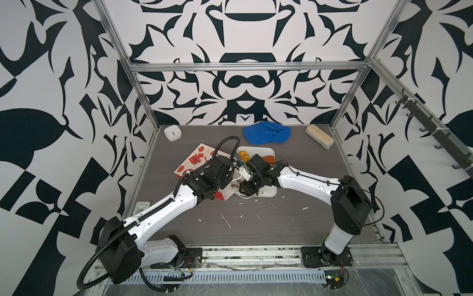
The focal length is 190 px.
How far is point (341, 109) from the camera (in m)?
1.160
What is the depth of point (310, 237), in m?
0.804
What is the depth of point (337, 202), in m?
0.456
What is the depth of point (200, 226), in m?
0.844
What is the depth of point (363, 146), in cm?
99.4
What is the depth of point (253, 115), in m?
1.223
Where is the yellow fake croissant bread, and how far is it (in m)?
(243, 155), 1.027 m
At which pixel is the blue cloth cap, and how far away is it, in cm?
(264, 131), 115.0 cm
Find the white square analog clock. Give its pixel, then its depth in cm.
(173, 133), 114.3 cm
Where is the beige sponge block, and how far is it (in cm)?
(327, 141), 111.4 cm
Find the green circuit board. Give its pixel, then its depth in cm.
(334, 278), 71.0 cm
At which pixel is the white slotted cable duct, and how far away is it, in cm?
(272, 276), 71.5 cm
